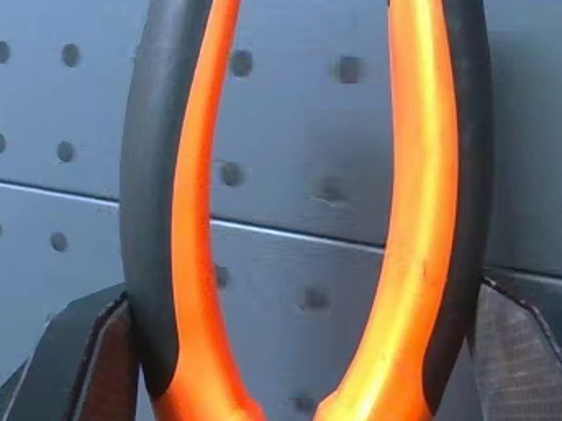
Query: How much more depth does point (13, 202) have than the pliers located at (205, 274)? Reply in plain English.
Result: Measured from the camera, point (13, 202) sits behind the pliers located at (205, 274) by 9.0 centimeters.
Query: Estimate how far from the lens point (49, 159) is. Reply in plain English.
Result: The z-distance from the camera to point (49, 159) is 16.8 centimeters.
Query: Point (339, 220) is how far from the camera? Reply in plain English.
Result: Point (339, 220) sits 13.9 centimeters from the camera.
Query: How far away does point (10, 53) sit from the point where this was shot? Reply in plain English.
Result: Judging by eye, point (10, 53) is 17.2 centimeters from the camera.
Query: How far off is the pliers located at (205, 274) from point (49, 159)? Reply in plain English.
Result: Between point (49, 159) and the pliers located at (205, 274), the distance is 10.1 centimeters.
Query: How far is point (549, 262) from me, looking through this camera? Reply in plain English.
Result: The photo places point (549, 262) at a depth of 12.3 centimeters.
